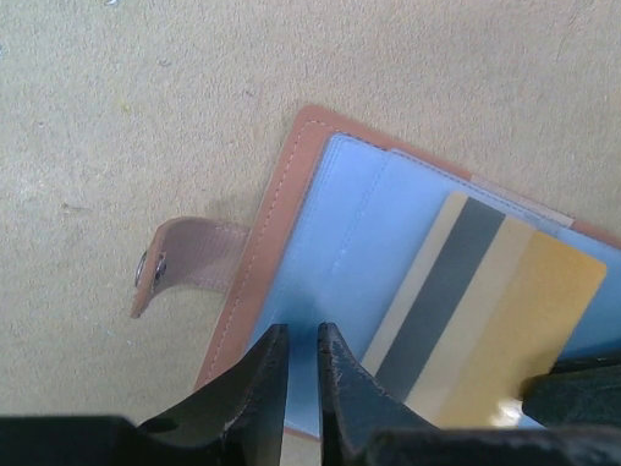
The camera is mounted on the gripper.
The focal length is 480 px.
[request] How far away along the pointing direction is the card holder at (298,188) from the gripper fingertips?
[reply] 3.1 cm more.
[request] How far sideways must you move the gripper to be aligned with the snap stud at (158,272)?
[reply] 4.4 cm to the left, more or less.
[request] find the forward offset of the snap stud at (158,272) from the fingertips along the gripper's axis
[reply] That'd be 1.3 cm.
